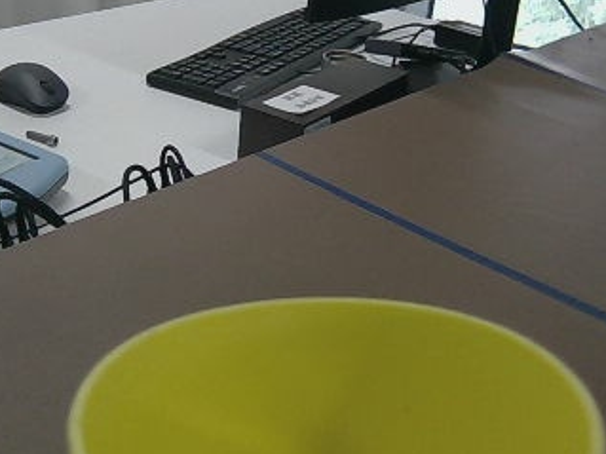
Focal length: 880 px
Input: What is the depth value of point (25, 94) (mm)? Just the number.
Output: 1000
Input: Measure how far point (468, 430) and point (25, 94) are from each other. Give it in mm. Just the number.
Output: 951
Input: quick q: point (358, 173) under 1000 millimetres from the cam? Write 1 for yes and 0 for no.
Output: 1
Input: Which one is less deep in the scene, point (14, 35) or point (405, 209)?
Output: point (405, 209)
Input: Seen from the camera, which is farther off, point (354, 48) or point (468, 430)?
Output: point (354, 48)
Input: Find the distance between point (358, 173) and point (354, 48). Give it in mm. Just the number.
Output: 583
